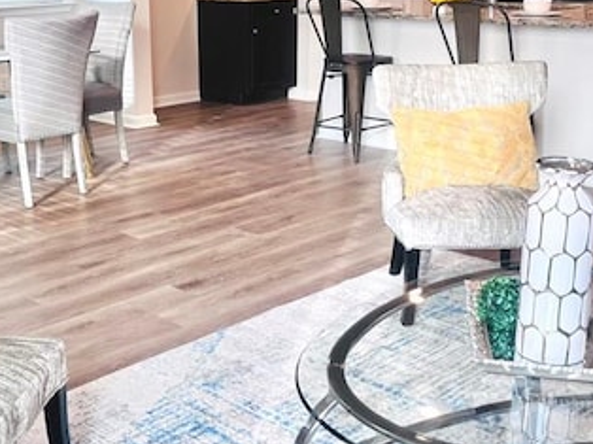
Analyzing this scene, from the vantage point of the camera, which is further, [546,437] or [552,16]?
[552,16]

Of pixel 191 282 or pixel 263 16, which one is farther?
pixel 263 16

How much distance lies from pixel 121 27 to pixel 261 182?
1268 millimetres

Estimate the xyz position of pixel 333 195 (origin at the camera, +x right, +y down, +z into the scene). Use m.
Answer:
(0.19, -0.14, 4.80)

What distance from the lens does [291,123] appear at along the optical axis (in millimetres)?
6691

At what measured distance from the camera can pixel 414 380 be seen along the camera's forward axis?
1920 millimetres

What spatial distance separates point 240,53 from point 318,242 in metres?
3.65

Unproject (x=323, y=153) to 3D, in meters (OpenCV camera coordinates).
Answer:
(0.17, -0.44, 5.73)

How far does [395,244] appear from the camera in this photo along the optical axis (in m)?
3.43

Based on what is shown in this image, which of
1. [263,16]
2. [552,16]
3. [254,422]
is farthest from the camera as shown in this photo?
[263,16]

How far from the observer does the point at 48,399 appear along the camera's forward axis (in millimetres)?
1928

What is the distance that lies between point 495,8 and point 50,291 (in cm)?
303

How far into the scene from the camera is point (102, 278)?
358 centimetres

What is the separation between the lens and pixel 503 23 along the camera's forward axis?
4.99 meters

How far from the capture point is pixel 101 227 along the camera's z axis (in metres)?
4.24

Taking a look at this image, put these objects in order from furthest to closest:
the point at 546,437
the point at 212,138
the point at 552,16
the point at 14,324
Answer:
the point at 212,138 → the point at 552,16 → the point at 14,324 → the point at 546,437

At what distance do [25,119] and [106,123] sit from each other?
2.40 m

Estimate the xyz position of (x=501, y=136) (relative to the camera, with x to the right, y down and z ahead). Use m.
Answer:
(0.72, -0.31, 3.23)

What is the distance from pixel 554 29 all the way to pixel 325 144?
168 centimetres

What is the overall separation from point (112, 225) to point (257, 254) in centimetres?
84

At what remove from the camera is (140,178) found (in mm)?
5135

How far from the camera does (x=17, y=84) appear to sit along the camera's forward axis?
4.23 m
